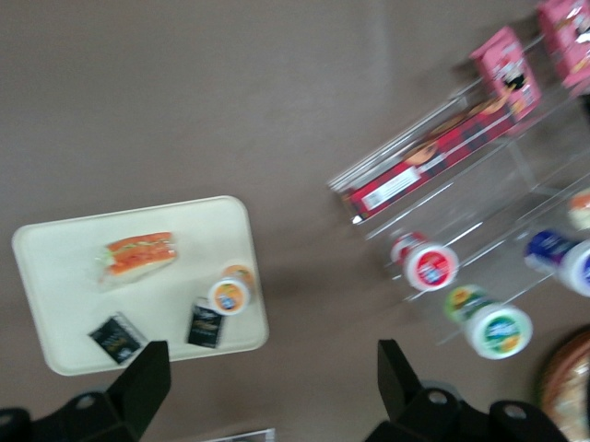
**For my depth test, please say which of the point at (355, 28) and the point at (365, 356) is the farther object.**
It would be the point at (365, 356).

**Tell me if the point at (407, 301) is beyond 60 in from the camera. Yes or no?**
no

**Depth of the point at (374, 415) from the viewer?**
25 in, roughly.

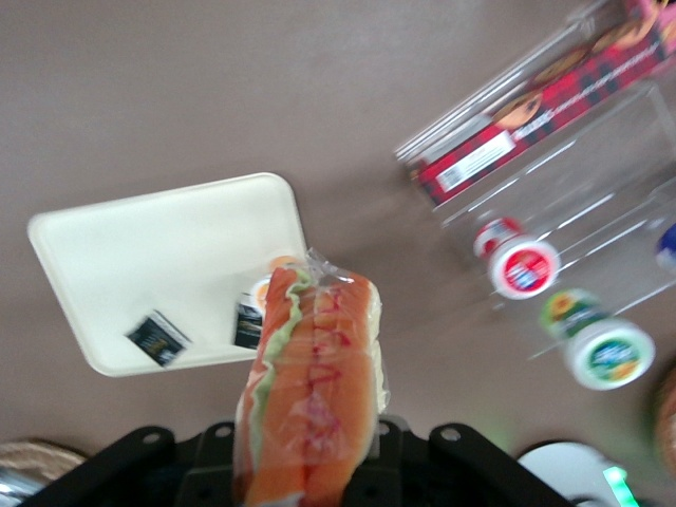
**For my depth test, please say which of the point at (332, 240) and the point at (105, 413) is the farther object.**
It would be the point at (105, 413).

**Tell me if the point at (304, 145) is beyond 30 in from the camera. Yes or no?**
no

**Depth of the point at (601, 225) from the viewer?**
20 in, roughly.

